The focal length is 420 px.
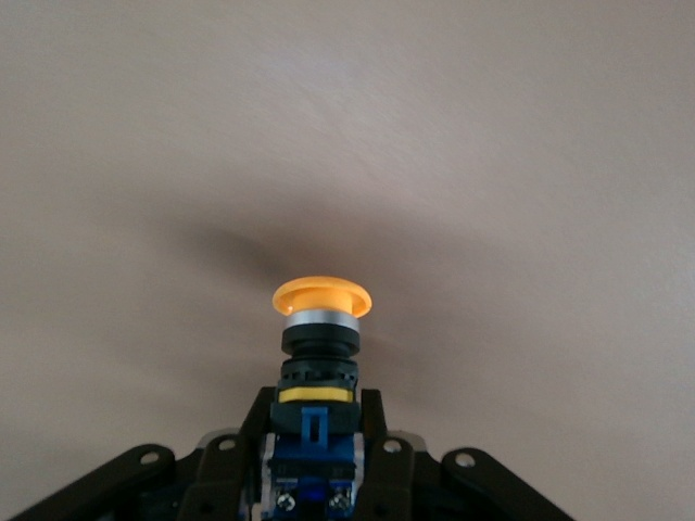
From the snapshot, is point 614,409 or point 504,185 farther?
point 614,409

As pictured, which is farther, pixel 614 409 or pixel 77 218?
pixel 614 409

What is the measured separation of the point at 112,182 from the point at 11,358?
0.106 meters

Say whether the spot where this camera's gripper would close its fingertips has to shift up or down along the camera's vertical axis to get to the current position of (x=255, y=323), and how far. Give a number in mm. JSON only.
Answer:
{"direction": "up", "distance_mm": 29}

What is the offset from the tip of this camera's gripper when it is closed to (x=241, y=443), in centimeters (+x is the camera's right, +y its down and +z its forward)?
(-2.0, -0.8, -4.3)

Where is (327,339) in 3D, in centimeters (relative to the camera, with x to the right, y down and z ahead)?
(-0.7, 2.5, 13.7)

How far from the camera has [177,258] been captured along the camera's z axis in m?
0.201

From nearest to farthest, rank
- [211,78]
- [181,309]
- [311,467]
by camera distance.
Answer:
1. [311,467]
2. [211,78]
3. [181,309]

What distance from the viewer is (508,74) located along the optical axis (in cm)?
18.8

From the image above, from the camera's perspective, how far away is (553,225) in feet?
0.663

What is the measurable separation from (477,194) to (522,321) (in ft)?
0.227

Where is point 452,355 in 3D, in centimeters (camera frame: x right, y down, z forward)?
(5.2, 4.8, 21.5)

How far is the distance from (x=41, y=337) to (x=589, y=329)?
27.6cm

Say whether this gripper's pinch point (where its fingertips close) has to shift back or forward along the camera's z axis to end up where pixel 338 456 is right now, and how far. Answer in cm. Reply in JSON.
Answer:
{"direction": "back", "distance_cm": 4.3}

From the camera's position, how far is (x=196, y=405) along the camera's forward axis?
0.217 meters

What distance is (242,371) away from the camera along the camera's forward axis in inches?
8.42

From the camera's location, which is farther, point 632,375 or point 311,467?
point 632,375

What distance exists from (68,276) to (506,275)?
21.3cm

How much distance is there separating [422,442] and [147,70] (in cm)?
18.8

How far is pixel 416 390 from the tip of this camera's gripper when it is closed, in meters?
0.071

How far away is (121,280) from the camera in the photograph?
0.203 metres

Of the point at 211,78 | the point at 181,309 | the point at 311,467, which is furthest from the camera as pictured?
the point at 181,309

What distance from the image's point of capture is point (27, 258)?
200 mm

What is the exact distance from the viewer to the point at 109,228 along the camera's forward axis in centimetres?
19.8

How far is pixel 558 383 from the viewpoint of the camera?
0.219m

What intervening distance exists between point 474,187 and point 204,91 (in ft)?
0.427

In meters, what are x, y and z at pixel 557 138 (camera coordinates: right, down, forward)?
(0.096, -0.058, 0.194)
